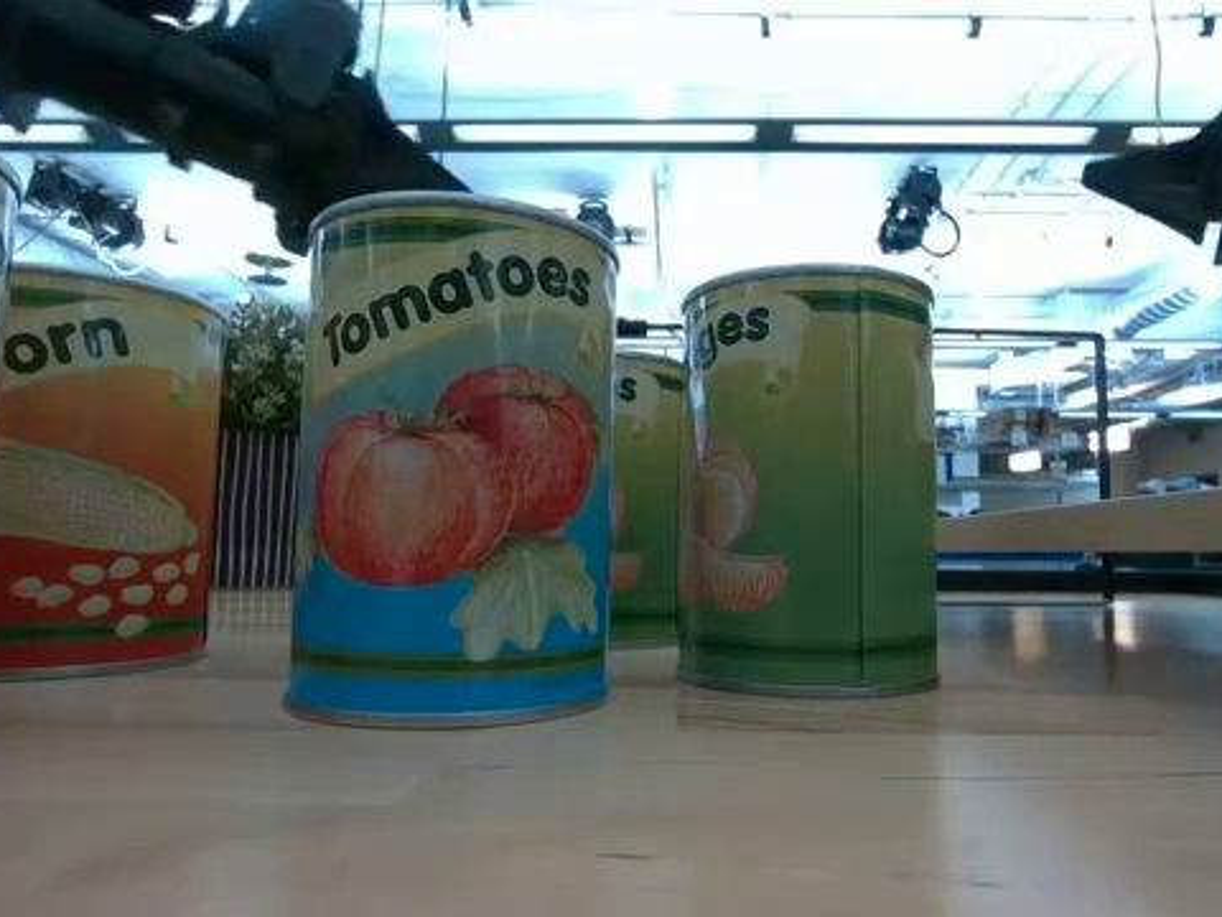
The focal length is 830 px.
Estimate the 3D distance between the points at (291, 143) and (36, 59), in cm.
12.3
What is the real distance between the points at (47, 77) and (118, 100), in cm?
2.9
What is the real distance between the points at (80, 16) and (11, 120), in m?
0.06
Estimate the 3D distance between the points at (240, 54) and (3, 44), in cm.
9.5
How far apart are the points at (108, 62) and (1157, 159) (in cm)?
53.8
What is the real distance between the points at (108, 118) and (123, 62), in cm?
3.2
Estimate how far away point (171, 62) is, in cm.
39.0
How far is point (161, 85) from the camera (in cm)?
39.0
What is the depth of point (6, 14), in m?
0.39
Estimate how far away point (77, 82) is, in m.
0.38
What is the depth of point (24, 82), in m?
0.39
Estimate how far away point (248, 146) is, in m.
0.41
